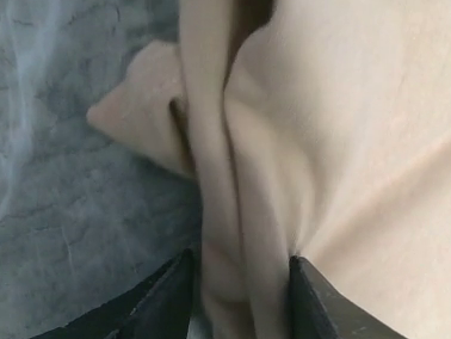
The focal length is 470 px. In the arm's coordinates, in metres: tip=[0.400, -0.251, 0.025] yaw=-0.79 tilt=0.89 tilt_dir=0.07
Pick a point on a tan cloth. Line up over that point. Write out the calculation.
Tan cloth: pixel (389, 131)
Going straight down, the gripper lands at: (237, 265)
Error right in the image ≈ 0.053 m
Error up in the image ≈ 0.041 m
Image right, in the arm's axes = (cos(yaw), sin(yaw)) = (cos(-0.79), sin(-0.79)) = (0.704, -0.710)
Image up, in the arm's axes = (-sin(yaw), cos(yaw)) = (0.710, 0.704)
Move = error right × image right + error up × image up = 0.053 × (0.704, -0.710) + 0.041 × (0.710, 0.704) = (0.066, -0.009) m
Target = tip + move = (0.400, -0.251) + (0.066, -0.009) = (0.466, -0.260) m
Distance to move = √(0.066² + (-0.009)²) = 0.067 m
Already lined up (within 0.02 m)? 0.067 ≥ 0.02, so no
